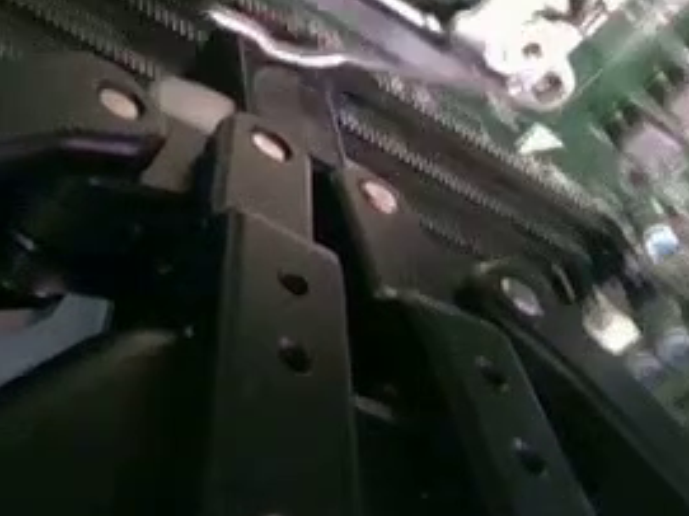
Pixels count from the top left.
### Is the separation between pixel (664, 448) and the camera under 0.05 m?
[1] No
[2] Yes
[1]

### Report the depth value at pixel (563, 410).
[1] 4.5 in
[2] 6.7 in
[1]

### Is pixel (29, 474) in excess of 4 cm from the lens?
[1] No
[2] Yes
[2]

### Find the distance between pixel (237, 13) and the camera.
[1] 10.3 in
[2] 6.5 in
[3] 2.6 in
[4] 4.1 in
[2]

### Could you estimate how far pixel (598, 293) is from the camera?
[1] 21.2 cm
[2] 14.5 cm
[1]

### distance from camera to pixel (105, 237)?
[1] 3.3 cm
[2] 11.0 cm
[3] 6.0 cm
[2]

